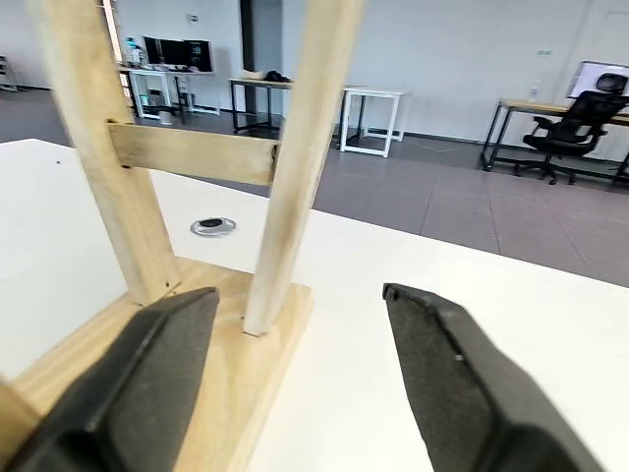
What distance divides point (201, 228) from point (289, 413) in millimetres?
281

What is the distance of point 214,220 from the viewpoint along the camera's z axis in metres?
0.42

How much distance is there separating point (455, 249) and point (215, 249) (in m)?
0.30

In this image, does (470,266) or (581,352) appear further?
(470,266)

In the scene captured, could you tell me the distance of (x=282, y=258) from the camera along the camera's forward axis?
7.28 inches

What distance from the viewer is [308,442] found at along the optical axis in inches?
7.26

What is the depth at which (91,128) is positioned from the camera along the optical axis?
0.17 m

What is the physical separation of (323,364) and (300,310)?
1.80 inches

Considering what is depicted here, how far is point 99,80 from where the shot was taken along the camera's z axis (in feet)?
0.55

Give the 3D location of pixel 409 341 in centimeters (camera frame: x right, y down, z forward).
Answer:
(2.7, 2.4, 8.4)

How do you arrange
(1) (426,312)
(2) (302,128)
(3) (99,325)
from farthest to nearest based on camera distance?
(3) (99,325) > (2) (302,128) > (1) (426,312)

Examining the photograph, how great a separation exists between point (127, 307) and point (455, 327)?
0.26 m

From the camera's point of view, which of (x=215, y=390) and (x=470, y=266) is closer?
(x=215, y=390)

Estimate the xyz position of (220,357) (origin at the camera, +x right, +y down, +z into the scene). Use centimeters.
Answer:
(-6.1, 6.7, 20.2)

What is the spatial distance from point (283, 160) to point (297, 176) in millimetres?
11

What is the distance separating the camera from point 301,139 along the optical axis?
0.484 feet

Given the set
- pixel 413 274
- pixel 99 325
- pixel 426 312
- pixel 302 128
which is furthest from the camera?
pixel 413 274

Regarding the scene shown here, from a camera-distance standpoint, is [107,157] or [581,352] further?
[581,352]

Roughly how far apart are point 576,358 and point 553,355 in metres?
0.02

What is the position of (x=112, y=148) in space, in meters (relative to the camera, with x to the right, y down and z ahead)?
(-0.123, -0.067, 0.185)

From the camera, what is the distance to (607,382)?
0.768 feet

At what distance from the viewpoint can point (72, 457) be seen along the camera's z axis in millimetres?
49

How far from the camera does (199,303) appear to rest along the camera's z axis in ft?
0.28
